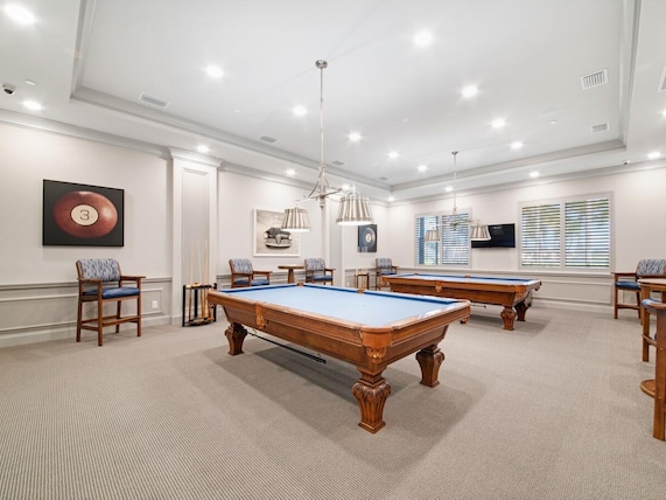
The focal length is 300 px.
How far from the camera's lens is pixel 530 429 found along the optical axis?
191 centimetres

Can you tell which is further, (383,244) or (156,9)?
(383,244)

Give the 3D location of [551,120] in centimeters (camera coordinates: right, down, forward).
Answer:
(323, -190, 419)

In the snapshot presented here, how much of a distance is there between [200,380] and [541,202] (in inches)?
292

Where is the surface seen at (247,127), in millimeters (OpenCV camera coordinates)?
(-1313, -1908, 4720)

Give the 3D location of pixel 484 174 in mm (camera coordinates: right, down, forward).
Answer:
(3397, -1675, 6411)

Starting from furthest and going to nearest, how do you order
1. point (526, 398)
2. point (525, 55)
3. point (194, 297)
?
1. point (194, 297)
2. point (525, 55)
3. point (526, 398)

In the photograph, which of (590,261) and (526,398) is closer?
(526,398)

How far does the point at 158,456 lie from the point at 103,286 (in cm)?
366

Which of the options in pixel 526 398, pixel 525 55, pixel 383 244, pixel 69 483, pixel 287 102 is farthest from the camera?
pixel 383 244

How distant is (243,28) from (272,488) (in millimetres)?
3381

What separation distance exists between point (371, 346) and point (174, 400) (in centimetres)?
178

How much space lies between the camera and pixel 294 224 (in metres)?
3.34

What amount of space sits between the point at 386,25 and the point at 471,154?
12.8 ft

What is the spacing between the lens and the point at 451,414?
6.98ft

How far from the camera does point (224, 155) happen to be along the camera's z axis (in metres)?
5.49

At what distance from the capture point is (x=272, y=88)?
3588 mm

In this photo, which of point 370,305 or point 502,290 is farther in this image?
point 502,290

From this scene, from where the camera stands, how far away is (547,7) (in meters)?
2.27

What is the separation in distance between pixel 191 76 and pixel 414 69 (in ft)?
8.06

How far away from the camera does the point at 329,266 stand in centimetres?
774

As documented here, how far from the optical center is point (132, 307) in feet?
15.8

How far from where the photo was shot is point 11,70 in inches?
124
